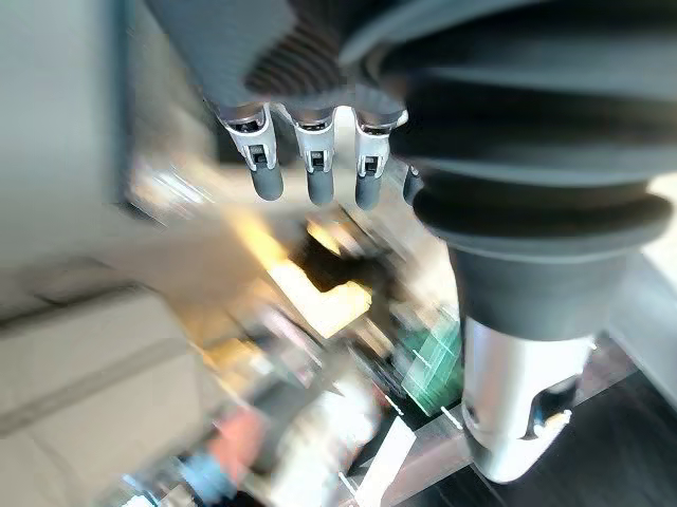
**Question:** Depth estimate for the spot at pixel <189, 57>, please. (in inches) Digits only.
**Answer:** 2.8

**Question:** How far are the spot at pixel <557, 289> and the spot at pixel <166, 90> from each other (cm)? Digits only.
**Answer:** 34.2

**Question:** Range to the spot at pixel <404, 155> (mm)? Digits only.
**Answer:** 64

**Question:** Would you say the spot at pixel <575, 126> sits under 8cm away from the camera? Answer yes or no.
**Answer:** Yes.

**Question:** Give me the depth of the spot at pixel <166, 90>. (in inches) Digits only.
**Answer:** 11.5

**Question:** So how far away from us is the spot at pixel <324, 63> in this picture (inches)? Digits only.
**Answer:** 2.6

